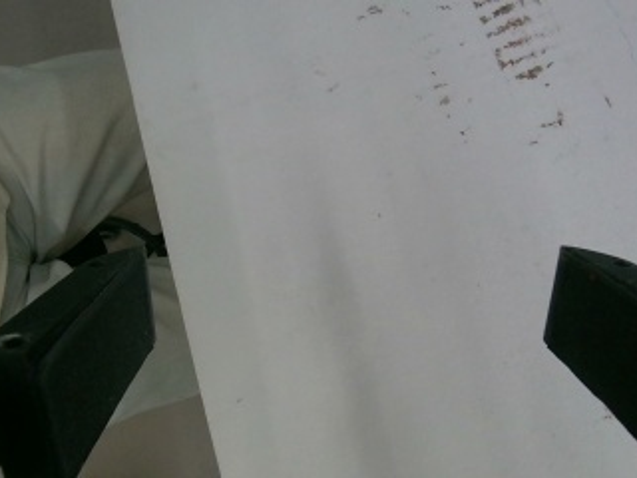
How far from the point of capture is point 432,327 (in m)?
0.242

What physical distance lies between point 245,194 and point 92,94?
261mm

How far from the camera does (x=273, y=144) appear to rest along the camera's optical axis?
0.262 metres

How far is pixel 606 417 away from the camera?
231 millimetres

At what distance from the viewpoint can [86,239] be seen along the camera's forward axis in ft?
1.671

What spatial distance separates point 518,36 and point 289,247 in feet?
0.628

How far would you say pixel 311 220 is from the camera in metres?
0.254

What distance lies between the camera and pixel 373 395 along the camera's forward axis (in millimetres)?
237

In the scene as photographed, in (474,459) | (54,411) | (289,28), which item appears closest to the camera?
(54,411)

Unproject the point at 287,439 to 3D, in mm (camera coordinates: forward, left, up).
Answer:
(235, 17, -109)

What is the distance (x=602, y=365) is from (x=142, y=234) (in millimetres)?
747

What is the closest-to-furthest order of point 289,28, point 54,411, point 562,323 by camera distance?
1. point 54,411
2. point 562,323
3. point 289,28

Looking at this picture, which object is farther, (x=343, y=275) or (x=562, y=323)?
(x=343, y=275)

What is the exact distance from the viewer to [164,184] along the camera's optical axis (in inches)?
10.27

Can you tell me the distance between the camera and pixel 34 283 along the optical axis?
0.398 metres

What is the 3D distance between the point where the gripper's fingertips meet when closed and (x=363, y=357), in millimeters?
142

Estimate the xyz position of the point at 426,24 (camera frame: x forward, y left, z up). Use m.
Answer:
(0.271, -0.068, 0.134)

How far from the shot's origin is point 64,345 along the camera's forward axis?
6.2 centimetres

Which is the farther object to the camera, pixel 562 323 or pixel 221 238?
pixel 221 238

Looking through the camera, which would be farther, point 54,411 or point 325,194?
point 325,194

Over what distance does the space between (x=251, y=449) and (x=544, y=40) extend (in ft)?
0.970

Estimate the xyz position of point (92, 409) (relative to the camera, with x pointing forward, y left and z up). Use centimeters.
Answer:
(7.0, 3.7, -2.8)

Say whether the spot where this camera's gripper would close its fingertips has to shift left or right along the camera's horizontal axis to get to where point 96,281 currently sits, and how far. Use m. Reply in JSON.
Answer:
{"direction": "left", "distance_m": 0.046}

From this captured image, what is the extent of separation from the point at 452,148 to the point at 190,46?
0.581 feet

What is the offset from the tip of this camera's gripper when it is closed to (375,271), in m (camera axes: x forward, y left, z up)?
(0.135, -0.026, -0.012)

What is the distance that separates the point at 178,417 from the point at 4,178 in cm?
63.2

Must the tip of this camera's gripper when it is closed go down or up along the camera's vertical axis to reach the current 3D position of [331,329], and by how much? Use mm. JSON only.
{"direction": "down", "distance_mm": 45}
